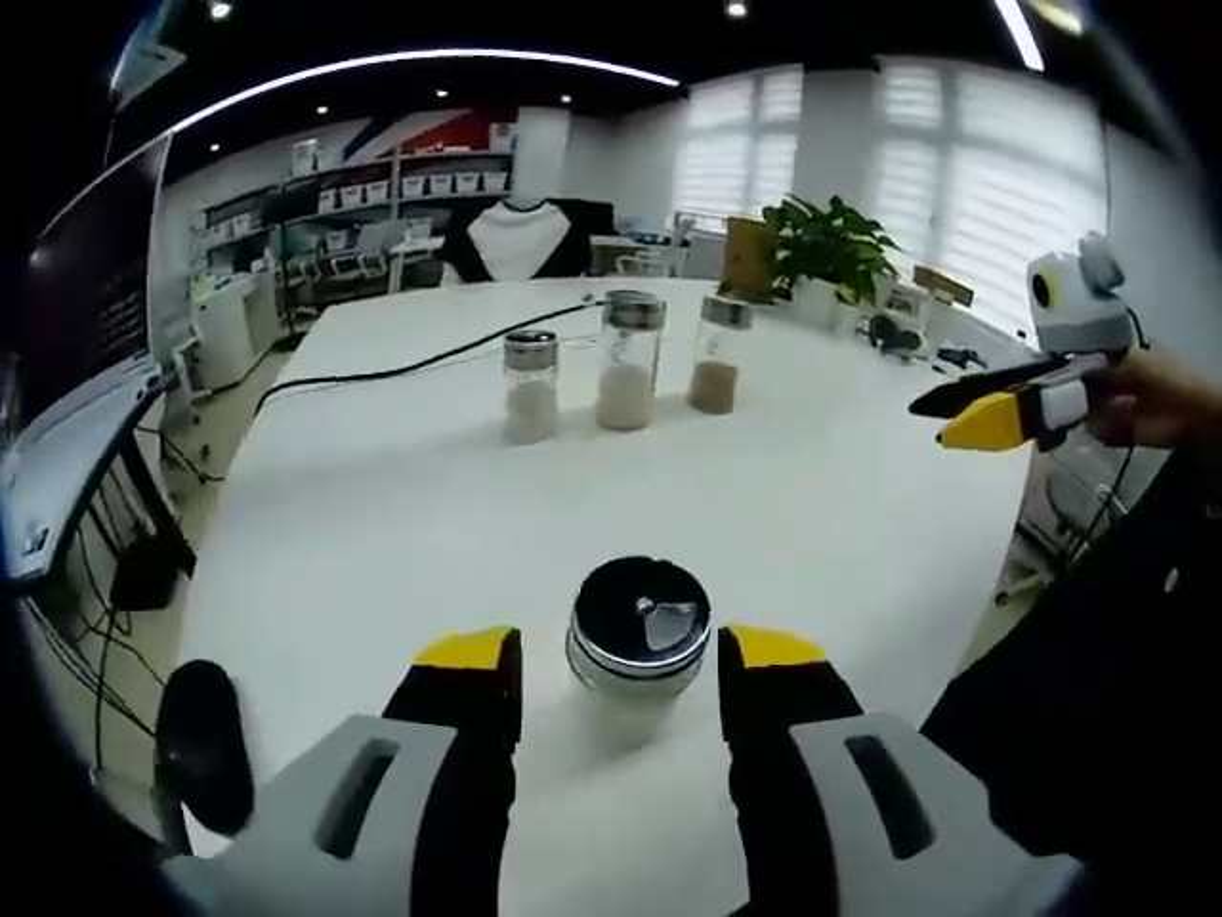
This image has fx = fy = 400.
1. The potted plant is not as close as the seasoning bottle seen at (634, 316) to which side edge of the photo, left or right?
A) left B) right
A
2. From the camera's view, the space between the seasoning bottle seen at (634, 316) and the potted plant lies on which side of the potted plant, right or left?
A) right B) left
B
